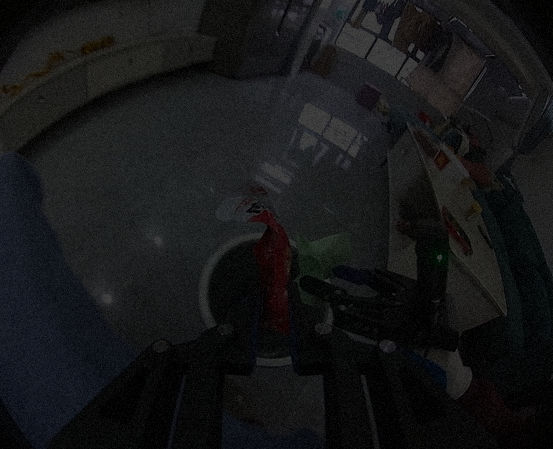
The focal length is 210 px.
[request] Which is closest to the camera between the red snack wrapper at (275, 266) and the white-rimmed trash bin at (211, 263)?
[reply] The red snack wrapper
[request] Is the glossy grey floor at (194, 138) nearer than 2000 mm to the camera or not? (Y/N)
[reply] Y
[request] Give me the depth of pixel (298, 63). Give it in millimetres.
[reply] 2075 mm
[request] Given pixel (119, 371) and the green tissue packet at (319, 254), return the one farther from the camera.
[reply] Pixel (119, 371)
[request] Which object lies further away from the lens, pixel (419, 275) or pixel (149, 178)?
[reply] Pixel (149, 178)
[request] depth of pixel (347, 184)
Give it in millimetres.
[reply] 1108 mm
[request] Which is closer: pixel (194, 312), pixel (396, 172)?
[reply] Pixel (194, 312)
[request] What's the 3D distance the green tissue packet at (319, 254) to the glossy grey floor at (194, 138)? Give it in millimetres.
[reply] 959 mm
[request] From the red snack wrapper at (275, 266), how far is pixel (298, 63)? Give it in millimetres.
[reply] 2974 mm
